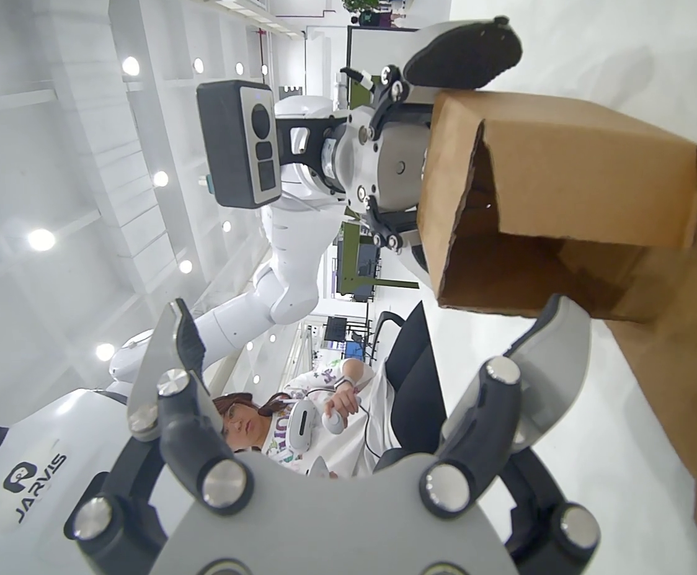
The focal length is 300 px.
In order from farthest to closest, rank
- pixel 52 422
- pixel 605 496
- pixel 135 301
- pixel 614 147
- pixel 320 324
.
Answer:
pixel 320 324
pixel 135 301
pixel 52 422
pixel 605 496
pixel 614 147

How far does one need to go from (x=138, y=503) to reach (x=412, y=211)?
0.195 m

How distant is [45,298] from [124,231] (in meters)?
1.279

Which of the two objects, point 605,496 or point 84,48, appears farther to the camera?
point 84,48

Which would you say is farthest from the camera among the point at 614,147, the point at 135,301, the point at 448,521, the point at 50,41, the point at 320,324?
the point at 320,324

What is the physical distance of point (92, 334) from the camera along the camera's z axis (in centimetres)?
390.0

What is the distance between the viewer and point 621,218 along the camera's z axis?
89 mm

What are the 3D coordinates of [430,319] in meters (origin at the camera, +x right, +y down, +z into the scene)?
(0.134, 0.050, 0.486)

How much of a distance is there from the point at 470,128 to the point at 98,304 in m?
5.329

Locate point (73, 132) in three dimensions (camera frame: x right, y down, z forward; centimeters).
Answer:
(-355.3, -199.3, 348.6)

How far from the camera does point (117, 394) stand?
44.5cm

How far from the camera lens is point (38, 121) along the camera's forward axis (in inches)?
124.69

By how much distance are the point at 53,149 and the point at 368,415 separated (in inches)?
194.97

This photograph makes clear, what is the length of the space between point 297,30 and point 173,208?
412.9cm

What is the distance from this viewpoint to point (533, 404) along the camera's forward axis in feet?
0.236

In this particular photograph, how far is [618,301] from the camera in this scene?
4.73 inches

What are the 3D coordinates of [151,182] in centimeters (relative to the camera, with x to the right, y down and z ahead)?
(-306.8, -164.0, 442.5)

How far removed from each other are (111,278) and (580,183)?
17.852 feet

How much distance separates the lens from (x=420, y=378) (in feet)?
2.375

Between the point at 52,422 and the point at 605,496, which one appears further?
the point at 52,422

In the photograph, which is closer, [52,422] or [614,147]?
[614,147]

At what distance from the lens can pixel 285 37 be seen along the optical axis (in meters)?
5.446

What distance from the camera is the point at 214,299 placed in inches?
229.53
